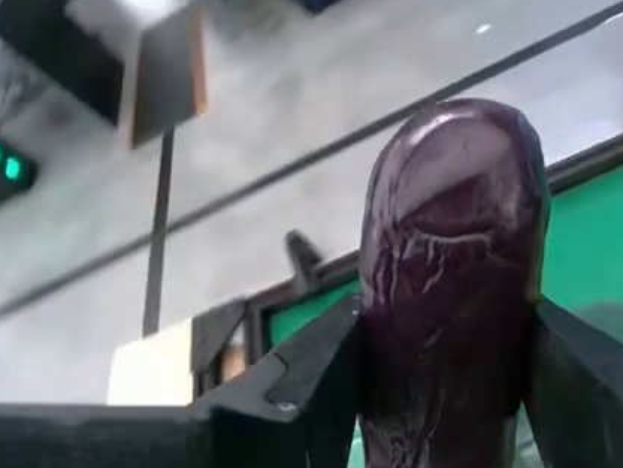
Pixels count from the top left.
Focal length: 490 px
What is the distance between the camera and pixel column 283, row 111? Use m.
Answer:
approximately 1.939 m
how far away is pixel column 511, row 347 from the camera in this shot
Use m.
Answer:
approximately 0.085 m
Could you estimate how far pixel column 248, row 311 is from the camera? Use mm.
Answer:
approximately 463 mm
